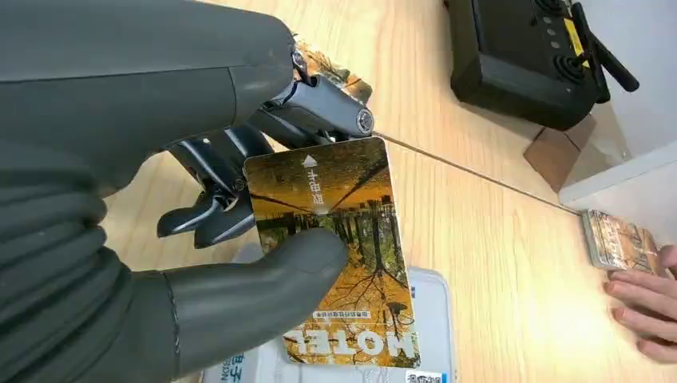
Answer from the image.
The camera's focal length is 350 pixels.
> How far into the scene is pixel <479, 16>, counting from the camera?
about 13.1 in
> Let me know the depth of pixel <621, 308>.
about 11.1 in
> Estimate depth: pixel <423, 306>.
about 6.9 in
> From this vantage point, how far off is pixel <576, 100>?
about 12.4 in
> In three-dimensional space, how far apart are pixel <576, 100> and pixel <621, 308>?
about 7.3 in
